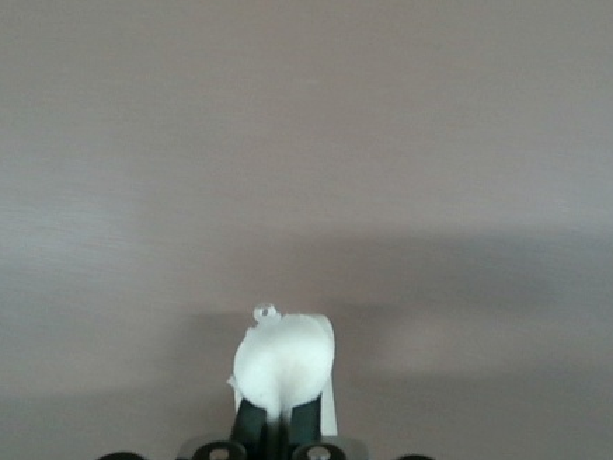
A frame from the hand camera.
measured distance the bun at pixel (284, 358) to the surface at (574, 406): 125 mm
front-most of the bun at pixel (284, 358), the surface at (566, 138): The bun at pixel (284, 358)
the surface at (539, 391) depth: 201 mm
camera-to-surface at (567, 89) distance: 208 mm
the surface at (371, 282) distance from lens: 198 mm
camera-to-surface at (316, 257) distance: 198 mm
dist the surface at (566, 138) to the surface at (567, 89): 19 mm
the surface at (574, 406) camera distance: 201 mm
